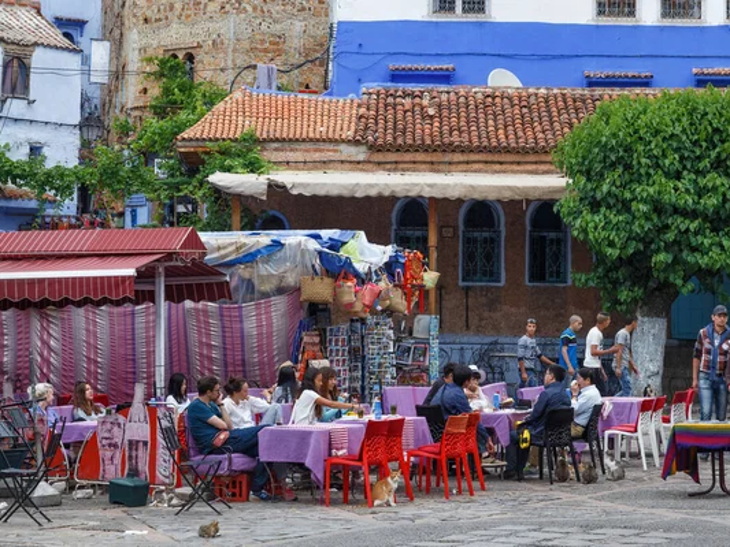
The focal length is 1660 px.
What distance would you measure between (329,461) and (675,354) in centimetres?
1570

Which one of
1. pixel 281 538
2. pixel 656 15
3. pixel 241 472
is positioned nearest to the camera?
pixel 281 538

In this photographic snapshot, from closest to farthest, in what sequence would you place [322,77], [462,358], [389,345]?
[389,345] → [462,358] → [322,77]

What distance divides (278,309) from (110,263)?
660cm

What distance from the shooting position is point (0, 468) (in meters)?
14.7

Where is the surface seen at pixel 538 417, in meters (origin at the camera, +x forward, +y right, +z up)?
(16.96, 1.78, -1.48)

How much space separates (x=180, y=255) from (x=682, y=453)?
5.25 m

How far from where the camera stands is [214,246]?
2152 centimetres

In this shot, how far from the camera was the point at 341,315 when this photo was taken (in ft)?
72.7

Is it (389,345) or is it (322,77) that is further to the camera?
(322,77)

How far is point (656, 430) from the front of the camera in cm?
2009

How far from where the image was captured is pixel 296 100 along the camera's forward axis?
32432 mm

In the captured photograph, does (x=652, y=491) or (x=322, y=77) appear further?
(x=322, y=77)

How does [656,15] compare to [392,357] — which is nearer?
[392,357]

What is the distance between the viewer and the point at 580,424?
17526mm

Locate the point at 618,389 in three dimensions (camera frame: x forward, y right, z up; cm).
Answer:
(2345, 358, -163)

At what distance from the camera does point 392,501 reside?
14.7 m

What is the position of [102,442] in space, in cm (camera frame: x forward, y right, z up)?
(1580, -250, -161)

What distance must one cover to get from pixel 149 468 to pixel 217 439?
2.67 ft

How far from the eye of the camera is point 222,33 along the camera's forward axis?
45.7 m

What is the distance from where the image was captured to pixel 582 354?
1114 inches

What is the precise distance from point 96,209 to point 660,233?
1050 inches

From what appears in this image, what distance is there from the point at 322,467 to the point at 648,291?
42.6 ft
